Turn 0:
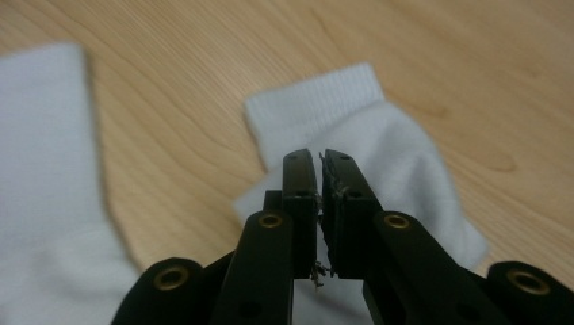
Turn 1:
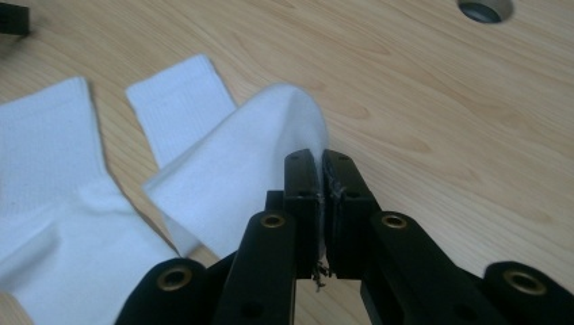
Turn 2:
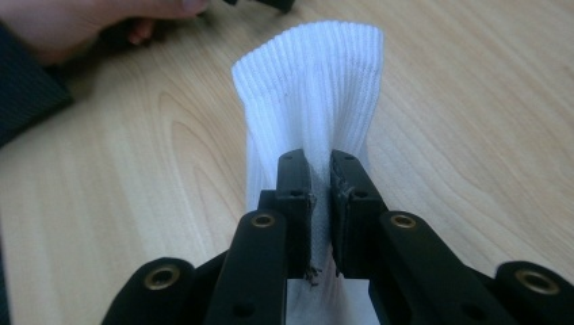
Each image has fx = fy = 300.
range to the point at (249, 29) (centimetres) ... 22.3
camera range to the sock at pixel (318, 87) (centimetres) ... 10.3
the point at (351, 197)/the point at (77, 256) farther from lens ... point at (77, 256)
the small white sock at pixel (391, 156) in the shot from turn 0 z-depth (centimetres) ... 12.3
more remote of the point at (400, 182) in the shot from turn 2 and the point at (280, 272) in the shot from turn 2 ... point at (400, 182) in the shot from turn 2
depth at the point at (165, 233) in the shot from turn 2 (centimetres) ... 16.9
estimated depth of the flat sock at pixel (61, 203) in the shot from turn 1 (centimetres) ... 19.7
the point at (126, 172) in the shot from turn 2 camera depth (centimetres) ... 18.7
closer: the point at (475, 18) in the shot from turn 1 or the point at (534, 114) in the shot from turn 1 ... point at (534, 114) in the shot from turn 1
